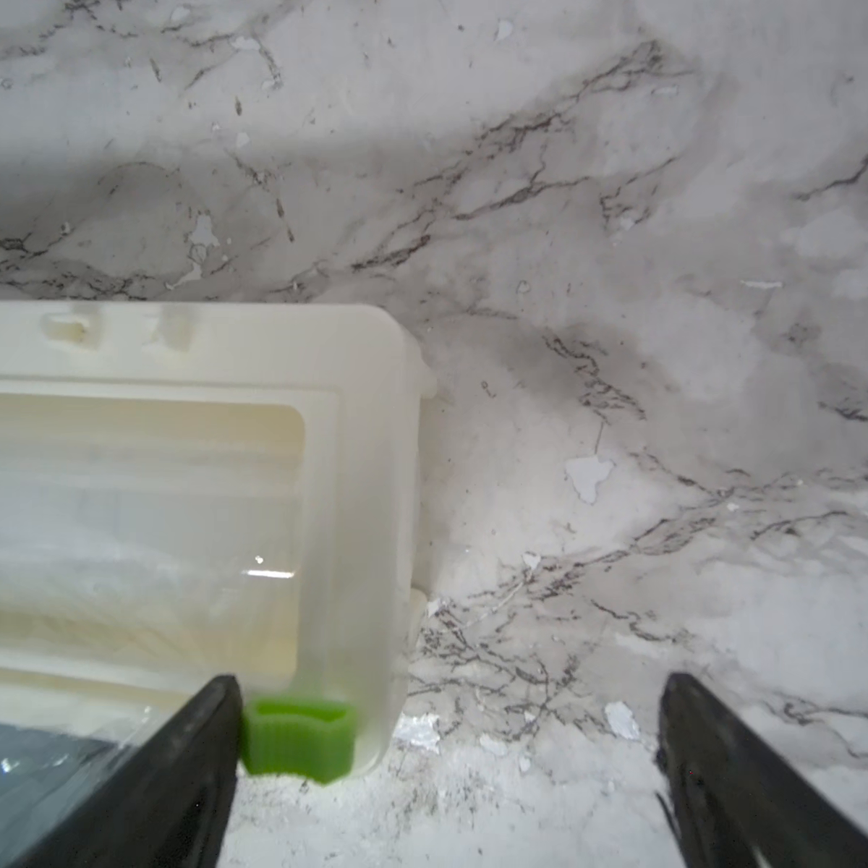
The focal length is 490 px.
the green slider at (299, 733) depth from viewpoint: 9.3 cm.
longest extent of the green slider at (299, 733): 2.1 cm.
